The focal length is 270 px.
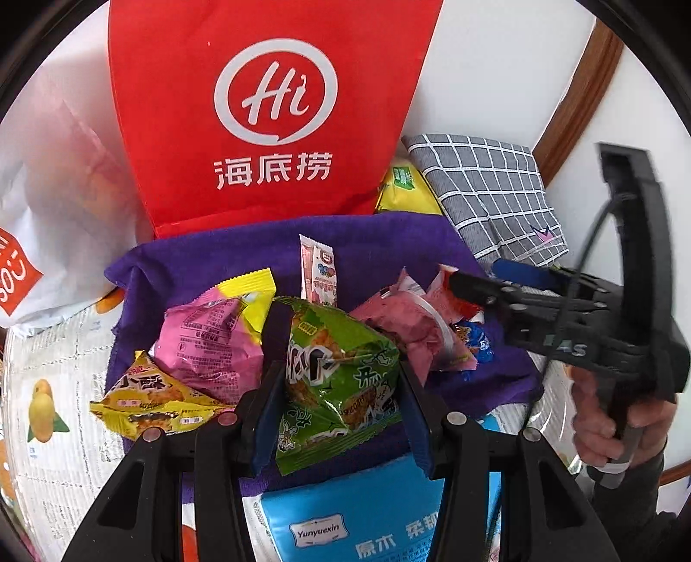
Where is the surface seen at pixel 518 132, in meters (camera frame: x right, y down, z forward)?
(0.351, -0.333, 0.357)

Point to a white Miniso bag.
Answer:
[48, 208]

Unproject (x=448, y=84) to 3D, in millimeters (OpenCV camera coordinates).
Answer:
(150, -300, 254)

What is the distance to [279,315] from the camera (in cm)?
21.5

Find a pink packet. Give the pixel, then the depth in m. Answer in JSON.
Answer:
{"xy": [207, 346], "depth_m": 0.135}

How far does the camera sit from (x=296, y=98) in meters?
0.142

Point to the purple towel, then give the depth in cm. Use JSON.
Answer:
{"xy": [207, 264], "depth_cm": 21.8}

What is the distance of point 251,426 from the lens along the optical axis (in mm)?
70

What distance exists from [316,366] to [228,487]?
0.052 metres

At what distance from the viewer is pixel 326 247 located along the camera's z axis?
23.0cm

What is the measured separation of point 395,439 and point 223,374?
12.0 centimetres

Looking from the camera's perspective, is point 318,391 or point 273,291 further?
point 273,291

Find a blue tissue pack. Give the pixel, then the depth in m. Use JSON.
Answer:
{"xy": [367, 519], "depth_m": 0.101}

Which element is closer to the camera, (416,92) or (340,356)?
(340,356)

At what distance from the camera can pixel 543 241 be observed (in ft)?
1.112

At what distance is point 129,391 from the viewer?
0.296 ft

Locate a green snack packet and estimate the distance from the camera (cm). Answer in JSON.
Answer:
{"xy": [337, 372], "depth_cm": 9.0}

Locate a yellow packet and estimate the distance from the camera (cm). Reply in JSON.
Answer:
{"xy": [151, 398], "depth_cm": 9.5}

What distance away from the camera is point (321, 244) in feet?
0.753

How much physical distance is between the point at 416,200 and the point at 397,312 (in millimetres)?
167

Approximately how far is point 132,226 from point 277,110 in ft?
0.557

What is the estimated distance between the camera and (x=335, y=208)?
248 mm

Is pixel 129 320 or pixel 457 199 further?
pixel 457 199
